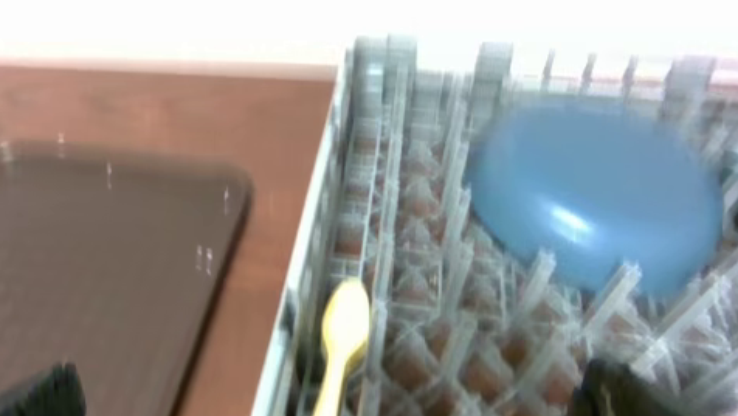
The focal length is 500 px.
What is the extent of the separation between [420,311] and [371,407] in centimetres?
8.7

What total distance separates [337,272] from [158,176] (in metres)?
0.220

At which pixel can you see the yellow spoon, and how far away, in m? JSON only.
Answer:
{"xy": [334, 377], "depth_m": 0.335}

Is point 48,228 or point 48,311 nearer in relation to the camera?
point 48,311

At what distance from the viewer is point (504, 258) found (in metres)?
0.433

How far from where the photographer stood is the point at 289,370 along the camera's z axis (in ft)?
0.983

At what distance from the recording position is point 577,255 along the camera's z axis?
1.183 ft

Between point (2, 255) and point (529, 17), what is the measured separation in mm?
605

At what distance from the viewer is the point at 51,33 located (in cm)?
62.2

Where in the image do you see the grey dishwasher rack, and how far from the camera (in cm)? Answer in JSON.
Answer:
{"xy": [372, 114], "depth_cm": 56.0}

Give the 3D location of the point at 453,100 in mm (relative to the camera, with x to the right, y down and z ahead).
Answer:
(89, -116, 556)

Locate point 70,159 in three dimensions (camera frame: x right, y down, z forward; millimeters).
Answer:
(-314, -52, 501)

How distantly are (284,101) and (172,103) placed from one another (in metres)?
0.132

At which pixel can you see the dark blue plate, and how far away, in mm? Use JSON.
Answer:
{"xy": [589, 199], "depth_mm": 366}

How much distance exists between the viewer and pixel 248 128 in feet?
1.825

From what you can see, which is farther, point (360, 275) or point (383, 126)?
point (383, 126)

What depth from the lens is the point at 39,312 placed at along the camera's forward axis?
38.1 cm

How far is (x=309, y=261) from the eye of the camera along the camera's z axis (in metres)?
0.345

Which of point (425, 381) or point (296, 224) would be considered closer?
point (425, 381)

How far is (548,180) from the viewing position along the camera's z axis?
37.5cm
